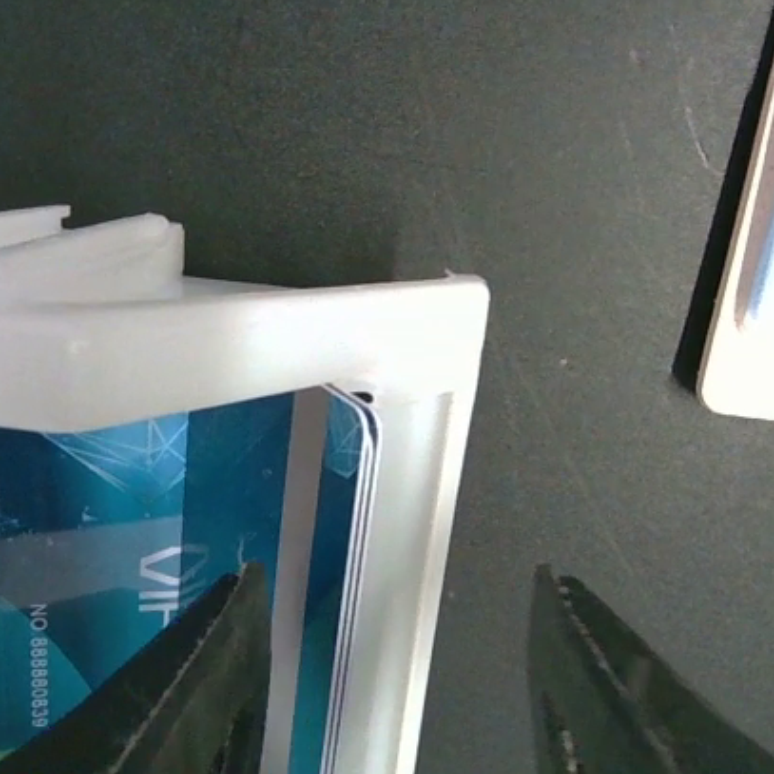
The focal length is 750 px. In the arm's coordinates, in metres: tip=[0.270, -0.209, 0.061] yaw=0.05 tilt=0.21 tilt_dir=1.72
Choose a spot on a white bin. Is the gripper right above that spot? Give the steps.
White bin: pixel (166, 322)
Going straight down, the gripper lands at: (401, 580)
Offset right in the image ≈ -0.020 m
Offset up in the image ≈ 0.042 m
Image right, in the arm's axes = (cos(yaw), sin(yaw)) = (cos(0.05), sin(0.05)) = (0.999, 0.050)
Image up, in the arm's axes = (-sin(yaw), cos(yaw)) = (-0.050, 0.999)
Move = offset right × image right + offset up × image up = -0.020 × (0.999, 0.050) + 0.042 × (-0.050, 0.999) = (-0.022, 0.041) m
Goal = tip + move = (0.270, -0.209) + (-0.022, 0.041) = (0.248, -0.168) m
Length of the move = √((-0.022)² + 0.041²) = 0.047 m
Lined up (within 0.02 m)? 0.047 ≥ 0.02, so no
